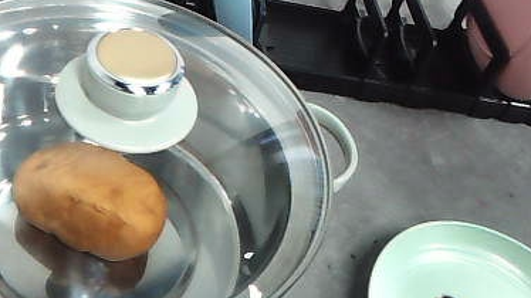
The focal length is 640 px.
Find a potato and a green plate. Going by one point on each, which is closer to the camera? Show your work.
Potato: pixel (81, 192), depth ≈ 36.4 cm
Green plate: pixel (473, 263), depth ≈ 52.8 cm
Depths: 36.4 < 52.8
Answer: potato
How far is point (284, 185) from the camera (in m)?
0.388
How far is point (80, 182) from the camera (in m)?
0.366
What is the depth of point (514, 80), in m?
0.628
